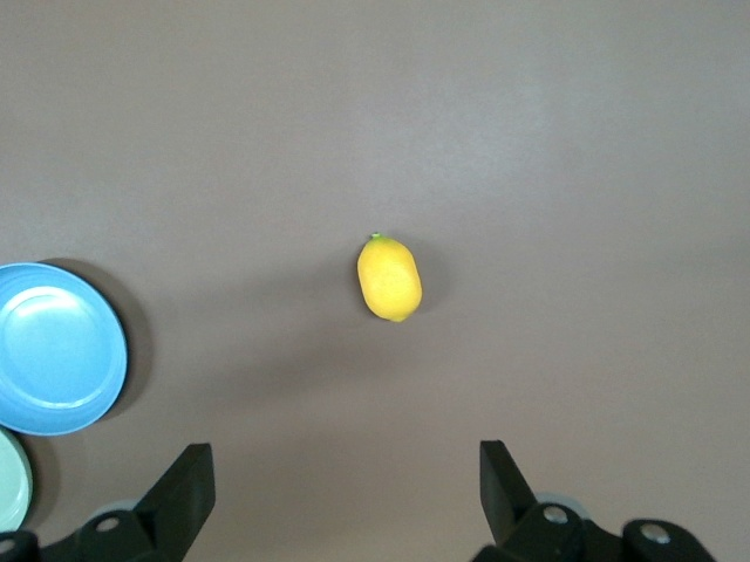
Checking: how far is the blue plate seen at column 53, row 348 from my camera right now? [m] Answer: Close to 0.511 metres.
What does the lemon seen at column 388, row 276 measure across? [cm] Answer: About 5.9 centimetres.
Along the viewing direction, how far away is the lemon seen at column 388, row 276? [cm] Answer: About 43.8 centimetres from the camera.
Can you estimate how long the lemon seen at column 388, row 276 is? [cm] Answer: Around 9.3 centimetres, longest side.
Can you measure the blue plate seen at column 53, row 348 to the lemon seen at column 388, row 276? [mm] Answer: It's about 395 millimetres.
